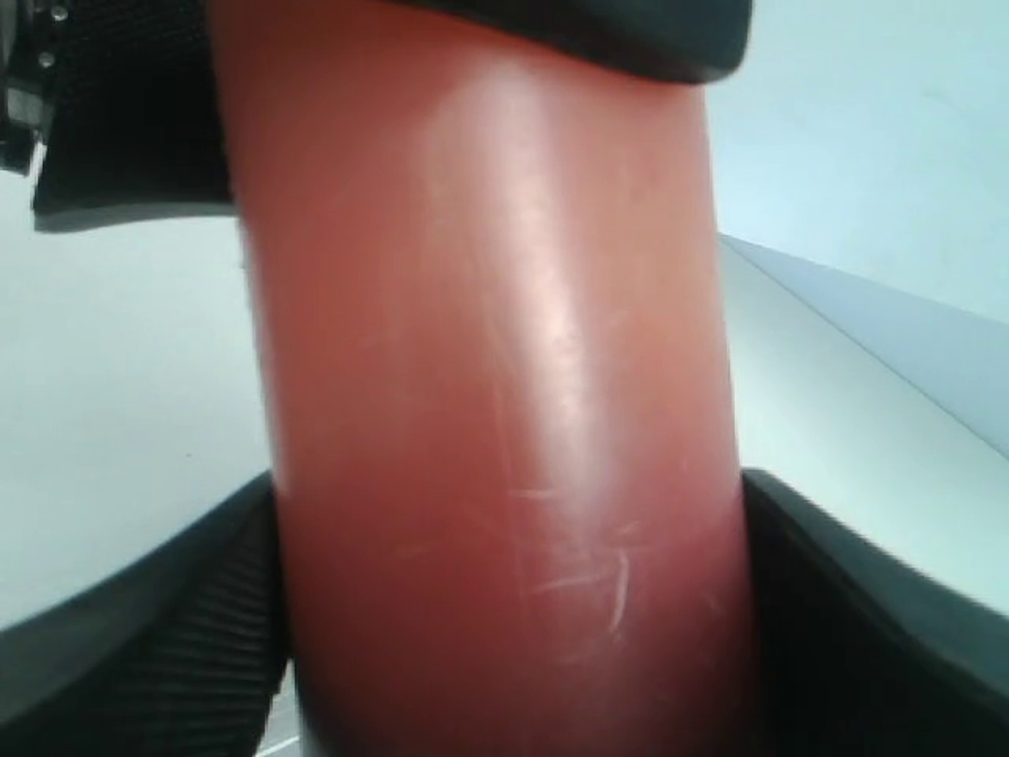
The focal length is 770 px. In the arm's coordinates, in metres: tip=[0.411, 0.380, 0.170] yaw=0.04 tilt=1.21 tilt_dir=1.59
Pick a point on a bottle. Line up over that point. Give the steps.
Bottle: pixel (497, 410)
Where the gripper would land: (512, 564)
Error right in the image ≈ -0.006 m
Error up in the image ≈ -0.010 m (measured in the arm's xy plane; from this camera angle, the point appears above the landing spot)
Image right, in the arm's axes = (cos(yaw), sin(yaw)) = (cos(0.04), sin(0.04)) = (0.999, 0.040)
Image up, in the arm's axes = (-sin(yaw), cos(yaw)) = (-0.040, 0.999)
Move = error right * image right + error up * image up = -0.006 * (0.999, 0.040) + (-0.010) * (-0.040, 0.999) = (-0.006, -0.010) m
Goal = tip + move = (0.411, 0.380) + (-0.006, -0.010) = (0.405, 0.370) m
Distance to move = sqrt((-0.006)^2 + (-0.010)^2) = 0.012 m
Lined up before moving (within 0.02 m)? 0.012 < 0.02, so yes
